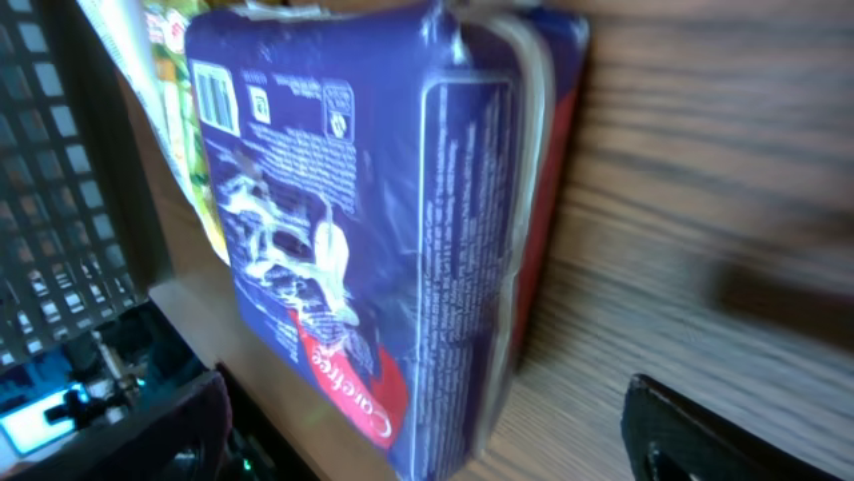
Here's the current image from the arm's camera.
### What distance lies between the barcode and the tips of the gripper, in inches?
4.2 inches

